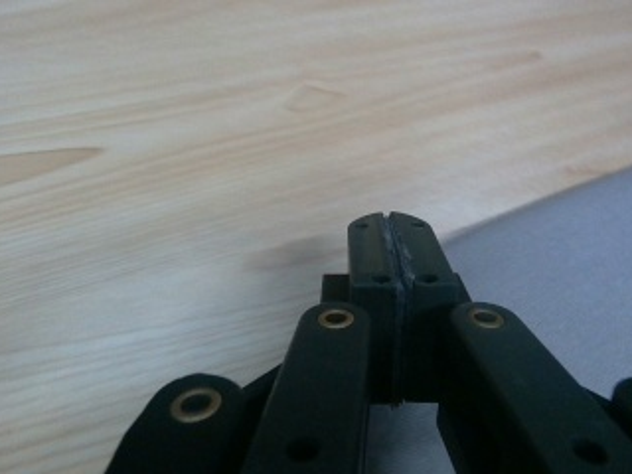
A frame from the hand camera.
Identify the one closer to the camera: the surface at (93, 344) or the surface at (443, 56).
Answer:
the surface at (93, 344)
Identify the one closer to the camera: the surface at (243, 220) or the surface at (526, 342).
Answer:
the surface at (526, 342)
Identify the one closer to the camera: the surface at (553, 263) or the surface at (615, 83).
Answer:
the surface at (553, 263)
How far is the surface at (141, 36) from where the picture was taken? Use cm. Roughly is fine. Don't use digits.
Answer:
seventeen centimetres
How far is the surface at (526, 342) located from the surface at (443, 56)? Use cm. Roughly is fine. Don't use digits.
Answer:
fifteen centimetres
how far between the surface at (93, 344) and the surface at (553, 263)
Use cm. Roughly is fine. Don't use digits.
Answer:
fourteen centimetres
